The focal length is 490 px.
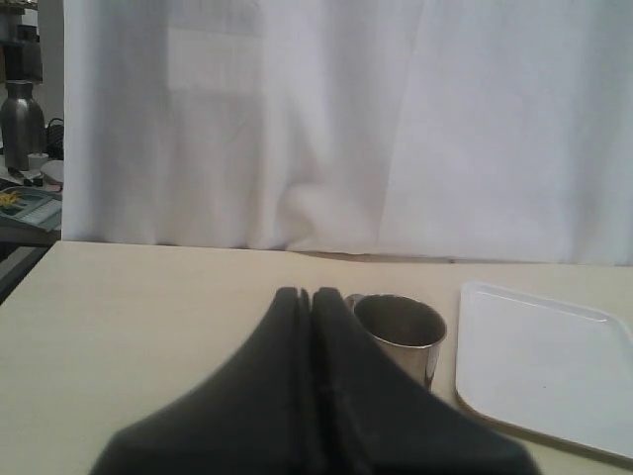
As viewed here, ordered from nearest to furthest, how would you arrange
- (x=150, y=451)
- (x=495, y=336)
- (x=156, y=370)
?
1. (x=150, y=451)
2. (x=156, y=370)
3. (x=495, y=336)

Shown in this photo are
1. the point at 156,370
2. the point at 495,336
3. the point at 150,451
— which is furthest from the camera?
the point at 495,336

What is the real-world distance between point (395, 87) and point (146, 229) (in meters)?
0.387

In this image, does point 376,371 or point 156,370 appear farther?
point 156,370

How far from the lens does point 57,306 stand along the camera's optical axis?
1.741 ft

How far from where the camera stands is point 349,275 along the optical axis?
0.662 metres

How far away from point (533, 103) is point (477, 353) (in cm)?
36.1

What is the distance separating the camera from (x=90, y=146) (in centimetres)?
62.5

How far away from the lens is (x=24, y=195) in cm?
78.2

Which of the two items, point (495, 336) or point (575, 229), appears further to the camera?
point (575, 229)

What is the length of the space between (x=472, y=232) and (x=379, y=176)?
0.172 meters

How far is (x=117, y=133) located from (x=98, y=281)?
18.7 cm

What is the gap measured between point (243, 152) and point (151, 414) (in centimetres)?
34.9

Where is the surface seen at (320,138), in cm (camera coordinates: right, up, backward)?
(0.9, 10.2, -64.4)

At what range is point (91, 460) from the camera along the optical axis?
13.97 inches

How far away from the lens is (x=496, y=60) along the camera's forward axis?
648 mm

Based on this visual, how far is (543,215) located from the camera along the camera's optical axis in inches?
28.94

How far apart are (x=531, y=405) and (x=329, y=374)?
45.0 cm

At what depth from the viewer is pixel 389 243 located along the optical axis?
70.8cm

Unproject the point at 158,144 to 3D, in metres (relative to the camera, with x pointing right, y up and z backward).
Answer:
(-0.201, 0.091, -0.633)

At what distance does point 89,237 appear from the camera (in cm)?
67.4

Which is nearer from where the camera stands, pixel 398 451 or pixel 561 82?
pixel 398 451

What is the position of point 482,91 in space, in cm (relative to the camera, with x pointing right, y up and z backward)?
(22.5, 16.6, -65.8)
